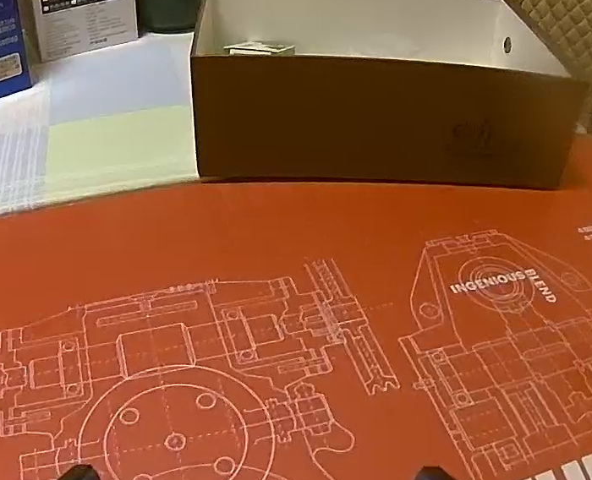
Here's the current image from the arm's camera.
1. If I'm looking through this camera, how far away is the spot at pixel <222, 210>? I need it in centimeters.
Its depth is about 52.2 cm.
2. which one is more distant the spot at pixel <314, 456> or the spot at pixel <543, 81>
The spot at pixel <543, 81> sits farther back.
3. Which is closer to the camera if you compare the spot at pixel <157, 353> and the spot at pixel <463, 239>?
The closer one is the spot at pixel <157, 353>.
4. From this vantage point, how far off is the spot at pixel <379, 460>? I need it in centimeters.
Looks like 34.5 cm.
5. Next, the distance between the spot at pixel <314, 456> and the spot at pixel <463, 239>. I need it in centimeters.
Approximately 24.1 cm.
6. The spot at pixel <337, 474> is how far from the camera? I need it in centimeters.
33.7 cm from the camera.
